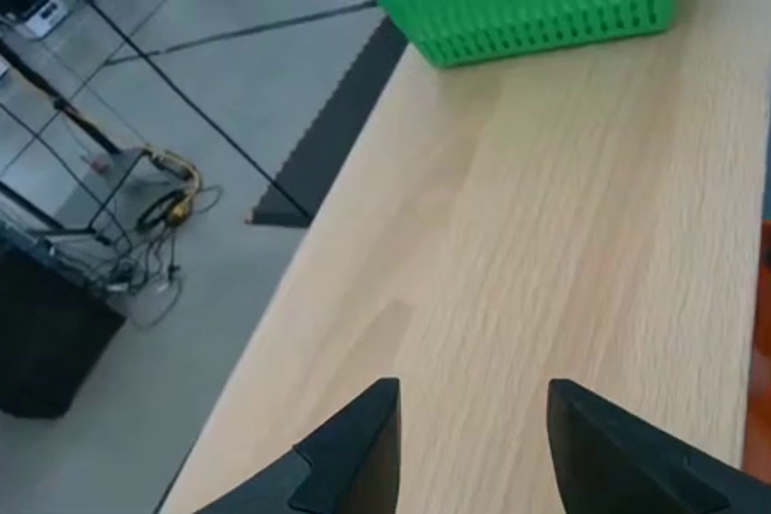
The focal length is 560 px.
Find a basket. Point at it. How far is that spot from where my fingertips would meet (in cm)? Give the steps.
Where the fingertips would meet: at (473, 410), depth ~ 11.0 cm
Basket: at (461, 31), depth ~ 28.0 cm
Ahead = object depth - fingertip depth = 28.0 - 11.0 = 17.0 cm
Right of the fingertips ~ 1.0 cm
Down from the fingertips ~ -16.2 cm
Straight-line distance = sqrt(ahead**2 + right**2 + down**2) = sqrt(17.0**2 + 1.0**2 + (-16.2)**2) = 23.5 cm
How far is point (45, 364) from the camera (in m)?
2.061
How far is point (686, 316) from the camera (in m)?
0.169
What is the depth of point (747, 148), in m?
0.193
